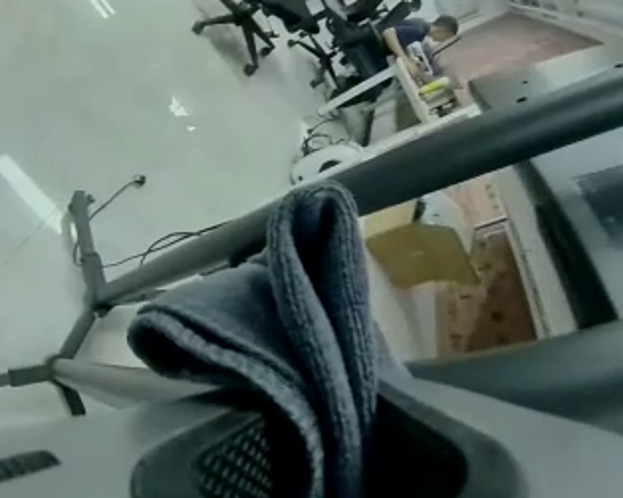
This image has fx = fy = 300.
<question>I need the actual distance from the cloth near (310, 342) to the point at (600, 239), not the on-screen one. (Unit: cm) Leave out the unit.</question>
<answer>22.6</answer>
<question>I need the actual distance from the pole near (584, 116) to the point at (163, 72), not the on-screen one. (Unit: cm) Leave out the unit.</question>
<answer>145.3</answer>
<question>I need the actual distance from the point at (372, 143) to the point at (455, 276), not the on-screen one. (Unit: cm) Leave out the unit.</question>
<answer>229.4</answer>
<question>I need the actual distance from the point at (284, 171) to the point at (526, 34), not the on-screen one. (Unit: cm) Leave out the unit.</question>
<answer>353.3</answer>
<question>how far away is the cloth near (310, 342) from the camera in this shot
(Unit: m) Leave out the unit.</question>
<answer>0.077</answer>
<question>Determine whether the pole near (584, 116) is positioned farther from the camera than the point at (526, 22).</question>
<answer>no</answer>
